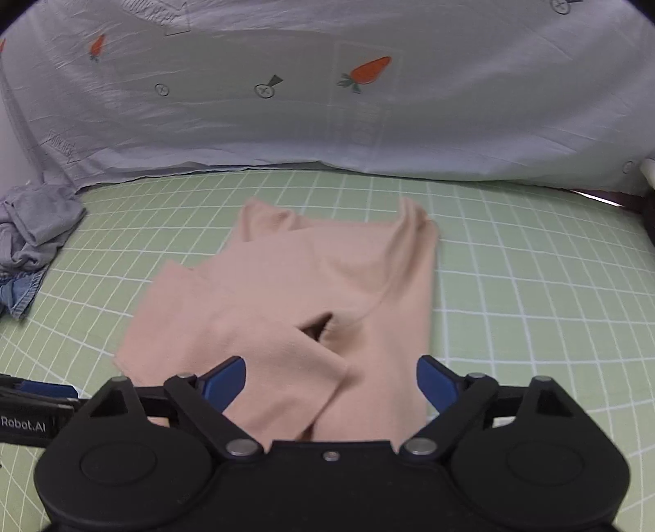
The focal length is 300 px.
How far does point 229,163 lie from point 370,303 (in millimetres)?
362

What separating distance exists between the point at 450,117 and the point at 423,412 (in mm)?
341

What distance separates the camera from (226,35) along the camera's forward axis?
26.9 centimetres

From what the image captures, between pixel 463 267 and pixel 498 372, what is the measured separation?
4.42 inches

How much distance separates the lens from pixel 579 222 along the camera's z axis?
1.069 ft

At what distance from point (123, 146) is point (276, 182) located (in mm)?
372

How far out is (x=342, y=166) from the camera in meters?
0.406

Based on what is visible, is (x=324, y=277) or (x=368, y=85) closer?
(x=324, y=277)

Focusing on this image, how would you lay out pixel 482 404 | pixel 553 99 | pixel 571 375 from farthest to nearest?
1. pixel 553 99
2. pixel 571 375
3. pixel 482 404

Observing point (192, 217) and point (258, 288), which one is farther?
point (192, 217)

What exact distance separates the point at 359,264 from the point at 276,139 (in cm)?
28.6

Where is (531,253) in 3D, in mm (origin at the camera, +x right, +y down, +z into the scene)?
(218, -33, 287)

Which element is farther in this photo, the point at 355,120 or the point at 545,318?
the point at 355,120

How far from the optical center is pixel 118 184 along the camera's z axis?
49.3 cm

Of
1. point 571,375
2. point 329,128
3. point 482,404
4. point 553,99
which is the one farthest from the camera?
point 329,128

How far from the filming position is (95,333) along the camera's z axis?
9.52 inches

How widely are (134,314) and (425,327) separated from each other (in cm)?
27.1

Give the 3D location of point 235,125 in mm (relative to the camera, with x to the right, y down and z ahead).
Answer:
(-153, -244, 407)

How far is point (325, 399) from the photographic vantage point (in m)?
0.173

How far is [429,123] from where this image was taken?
1.125 feet

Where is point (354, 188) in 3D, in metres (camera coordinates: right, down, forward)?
(0.026, -0.125, 0.385)

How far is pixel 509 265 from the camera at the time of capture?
0.275 meters

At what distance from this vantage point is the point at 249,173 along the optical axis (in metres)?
0.438
